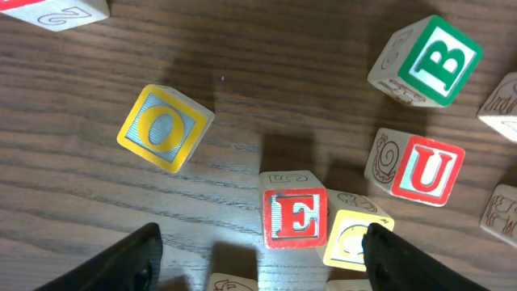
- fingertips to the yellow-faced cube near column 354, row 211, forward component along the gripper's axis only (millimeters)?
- approximately 26 millimeters
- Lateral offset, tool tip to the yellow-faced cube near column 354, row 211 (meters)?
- right by 0.045 meters
